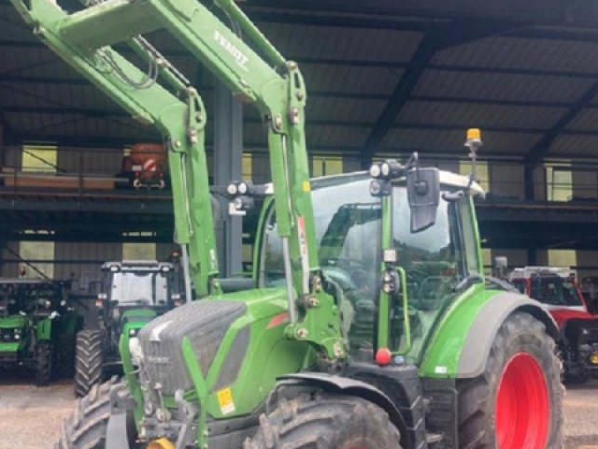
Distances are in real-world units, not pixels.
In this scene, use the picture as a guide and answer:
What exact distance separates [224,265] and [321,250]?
829 centimetres

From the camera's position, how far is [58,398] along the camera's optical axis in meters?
13.9

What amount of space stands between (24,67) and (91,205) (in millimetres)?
4677

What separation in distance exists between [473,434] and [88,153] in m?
20.1

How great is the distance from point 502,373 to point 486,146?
67.2 ft

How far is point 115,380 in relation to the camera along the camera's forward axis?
17.6 feet

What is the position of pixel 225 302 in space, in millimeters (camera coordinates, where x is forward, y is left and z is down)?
(4819, 481, 512)

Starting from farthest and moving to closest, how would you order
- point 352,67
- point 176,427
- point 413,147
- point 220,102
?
point 413,147 > point 352,67 > point 220,102 > point 176,427

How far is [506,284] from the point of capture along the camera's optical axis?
6.95m

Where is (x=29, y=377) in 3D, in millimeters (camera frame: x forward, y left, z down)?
(17727, 6574, 3725)

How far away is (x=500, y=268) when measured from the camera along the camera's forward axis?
7410 mm

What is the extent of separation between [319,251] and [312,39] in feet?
46.7

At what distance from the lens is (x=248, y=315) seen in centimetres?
472

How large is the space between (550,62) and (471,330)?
16890 mm

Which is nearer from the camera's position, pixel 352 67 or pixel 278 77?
pixel 278 77

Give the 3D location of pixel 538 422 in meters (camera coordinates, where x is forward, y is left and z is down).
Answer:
(6.16, -1.99, 1.64)

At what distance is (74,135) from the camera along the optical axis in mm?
22557

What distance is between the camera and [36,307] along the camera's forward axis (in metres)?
17.4

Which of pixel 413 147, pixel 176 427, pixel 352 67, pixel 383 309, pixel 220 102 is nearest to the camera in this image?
pixel 176 427

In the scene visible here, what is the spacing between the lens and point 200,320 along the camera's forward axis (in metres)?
4.54

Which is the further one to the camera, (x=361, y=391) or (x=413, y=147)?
(x=413, y=147)

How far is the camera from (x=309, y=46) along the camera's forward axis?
1909 centimetres

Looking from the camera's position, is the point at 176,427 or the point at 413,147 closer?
the point at 176,427
